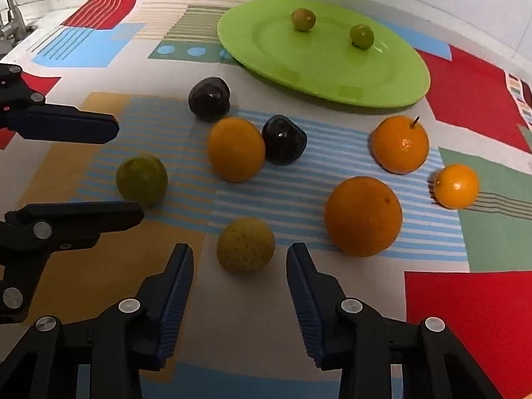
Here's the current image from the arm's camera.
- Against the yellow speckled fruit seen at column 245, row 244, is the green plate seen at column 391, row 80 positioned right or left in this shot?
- Right.
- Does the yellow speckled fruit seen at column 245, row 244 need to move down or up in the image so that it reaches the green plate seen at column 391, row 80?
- Up.
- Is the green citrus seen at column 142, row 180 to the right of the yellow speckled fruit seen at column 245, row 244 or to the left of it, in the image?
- Left.
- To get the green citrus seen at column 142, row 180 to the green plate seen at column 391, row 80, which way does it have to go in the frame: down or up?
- Up.
